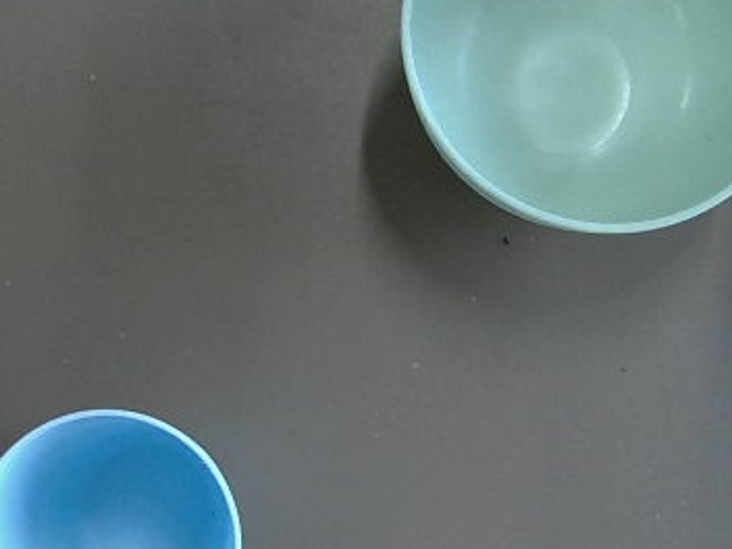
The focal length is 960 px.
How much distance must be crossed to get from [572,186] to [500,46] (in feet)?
0.20

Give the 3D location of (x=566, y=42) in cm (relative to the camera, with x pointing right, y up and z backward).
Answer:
(7.6, 8.8, -37.3)

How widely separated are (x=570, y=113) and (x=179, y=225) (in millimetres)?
154

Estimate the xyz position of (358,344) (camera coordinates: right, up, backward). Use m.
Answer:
(-0.003, -0.026, -0.361)

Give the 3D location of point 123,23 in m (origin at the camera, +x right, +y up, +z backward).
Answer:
(-0.093, 0.097, -0.369)

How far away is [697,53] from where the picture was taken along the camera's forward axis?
0.36 m

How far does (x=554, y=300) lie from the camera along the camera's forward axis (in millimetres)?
368

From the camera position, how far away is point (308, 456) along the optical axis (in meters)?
0.35

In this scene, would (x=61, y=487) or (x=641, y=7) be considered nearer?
(x=61, y=487)

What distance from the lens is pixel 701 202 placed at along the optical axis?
318mm

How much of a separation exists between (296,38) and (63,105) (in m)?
0.09

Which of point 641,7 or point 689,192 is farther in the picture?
point 641,7

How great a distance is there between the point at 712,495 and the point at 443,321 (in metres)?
0.12

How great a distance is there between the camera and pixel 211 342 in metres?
0.36

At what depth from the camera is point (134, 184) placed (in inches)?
14.25

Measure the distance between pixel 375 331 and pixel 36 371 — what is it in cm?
12.7

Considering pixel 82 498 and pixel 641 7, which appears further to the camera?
pixel 641 7

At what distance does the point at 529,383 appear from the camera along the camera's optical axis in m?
0.36

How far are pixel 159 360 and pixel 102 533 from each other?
66 mm

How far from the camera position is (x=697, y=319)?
0.37 meters

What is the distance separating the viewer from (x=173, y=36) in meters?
0.37
